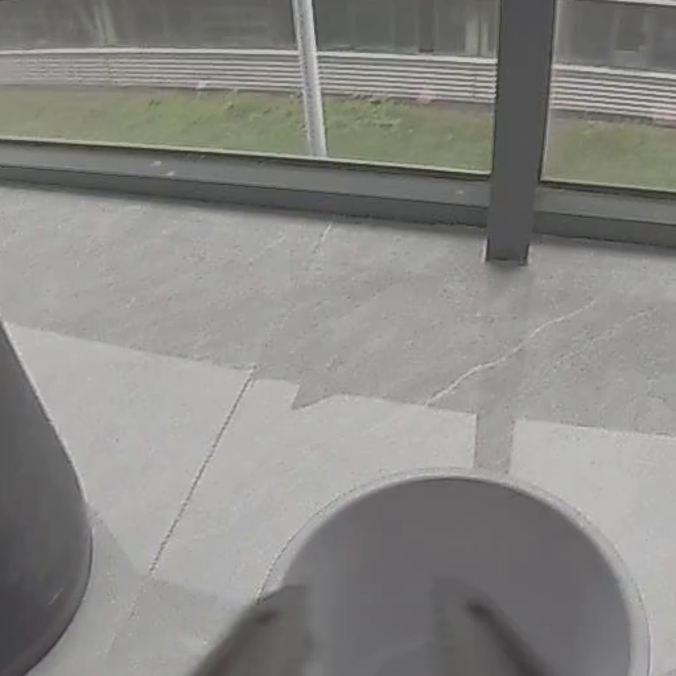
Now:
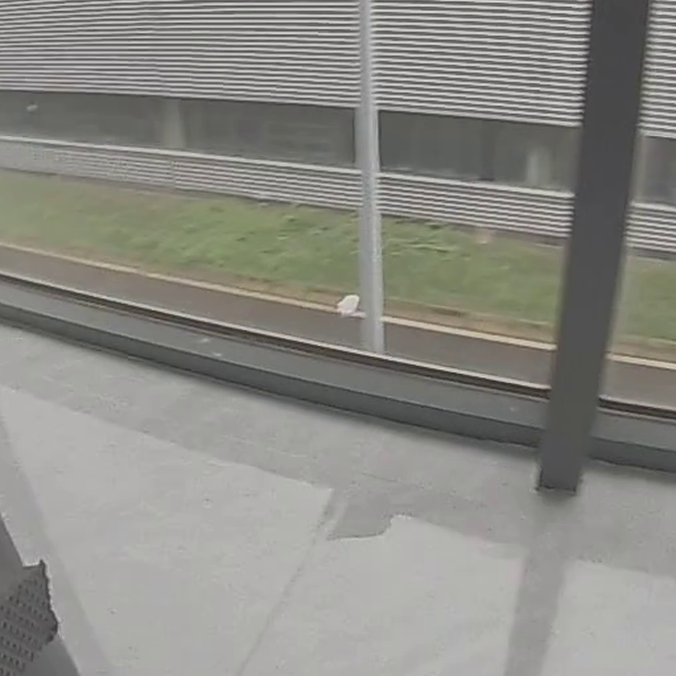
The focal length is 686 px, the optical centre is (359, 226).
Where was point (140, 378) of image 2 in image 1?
[96, 206]
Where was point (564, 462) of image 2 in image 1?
[511, 236]
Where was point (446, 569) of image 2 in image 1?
[406, 333]
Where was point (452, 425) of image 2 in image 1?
[401, 213]
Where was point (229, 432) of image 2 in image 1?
[186, 240]
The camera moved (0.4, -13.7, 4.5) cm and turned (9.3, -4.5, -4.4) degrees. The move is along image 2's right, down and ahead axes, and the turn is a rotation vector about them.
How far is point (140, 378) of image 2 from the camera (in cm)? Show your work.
Same point in image 1: (96, 206)
Lens distortion: too large to triangulate
Depth by eye ≈ 113.9 cm
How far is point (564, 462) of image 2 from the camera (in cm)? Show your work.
Same point in image 1: (511, 236)
Lens distortion: too large to triangulate
Depth by eye ≈ 87.2 cm
